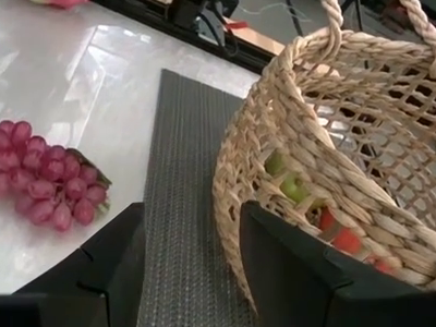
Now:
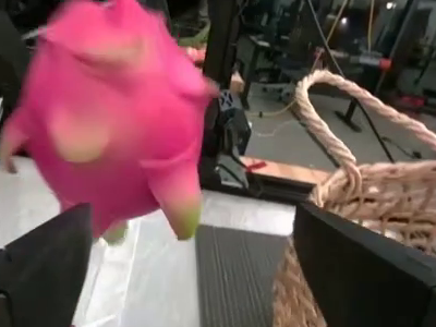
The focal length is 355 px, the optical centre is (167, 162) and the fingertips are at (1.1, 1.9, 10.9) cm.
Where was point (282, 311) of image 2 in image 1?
[230, 149]
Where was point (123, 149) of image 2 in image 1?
out of view
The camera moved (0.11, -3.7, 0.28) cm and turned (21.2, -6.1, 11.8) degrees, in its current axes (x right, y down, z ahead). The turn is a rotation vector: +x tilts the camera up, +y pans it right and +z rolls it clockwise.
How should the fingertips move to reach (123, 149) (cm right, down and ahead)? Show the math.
In image 1: out of view, so can't triangulate
Depth: about 13.5 cm
Right of the camera = (x - centre x) * depth / focal length = (123 - 167) * 13.5 / 355 = -1.7 cm
Down from the camera = (y - centre y) * depth / focal length = (149 - 162) * 13.5 / 355 = -0.5 cm
From the fingertips = (right, down, depth) - fingertips = (-1.7, -0.5, 13.5) - (1.1, 1.9, 10.9) = (-2.8, -2.4, 2.6) cm
Would the fingertips close on that exact spot? no
